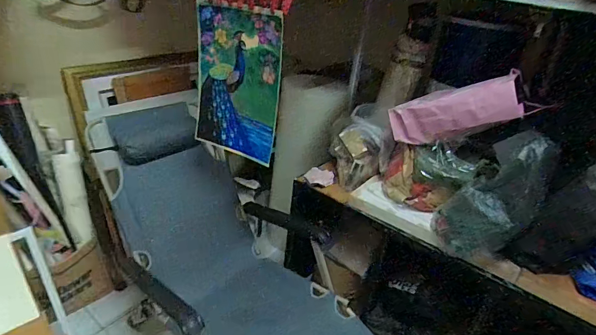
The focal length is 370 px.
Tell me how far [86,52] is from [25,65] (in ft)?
0.803

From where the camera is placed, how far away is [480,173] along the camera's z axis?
1.203 m

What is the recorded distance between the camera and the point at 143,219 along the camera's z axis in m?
1.406

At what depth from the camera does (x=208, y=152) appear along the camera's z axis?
1.608 m

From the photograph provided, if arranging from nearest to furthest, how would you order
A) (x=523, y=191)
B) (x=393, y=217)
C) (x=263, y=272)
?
(x=523, y=191) < (x=393, y=217) < (x=263, y=272)

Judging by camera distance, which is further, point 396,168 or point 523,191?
point 396,168

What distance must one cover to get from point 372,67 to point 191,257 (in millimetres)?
1179

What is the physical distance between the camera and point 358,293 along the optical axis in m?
1.667

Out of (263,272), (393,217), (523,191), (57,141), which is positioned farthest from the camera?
(57,141)

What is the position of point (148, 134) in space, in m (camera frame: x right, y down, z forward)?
(-0.591, -0.129, 1.464)

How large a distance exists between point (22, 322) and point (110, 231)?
1.918 feet

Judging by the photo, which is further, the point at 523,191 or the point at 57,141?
the point at 57,141

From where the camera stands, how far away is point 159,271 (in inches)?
54.64

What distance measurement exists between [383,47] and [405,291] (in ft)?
3.515

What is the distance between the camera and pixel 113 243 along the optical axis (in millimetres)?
1758

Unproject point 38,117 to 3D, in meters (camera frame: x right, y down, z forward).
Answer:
(-1.118, -0.217, 1.599)

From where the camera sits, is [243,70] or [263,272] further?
[263,272]

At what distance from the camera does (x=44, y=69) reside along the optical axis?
1.582 m

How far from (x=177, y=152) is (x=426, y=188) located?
0.996 metres

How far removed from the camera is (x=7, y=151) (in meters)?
1.400

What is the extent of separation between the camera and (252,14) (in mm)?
1154

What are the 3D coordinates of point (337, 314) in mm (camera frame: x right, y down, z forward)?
(148, 556, 1408)

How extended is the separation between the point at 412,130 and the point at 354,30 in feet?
2.236
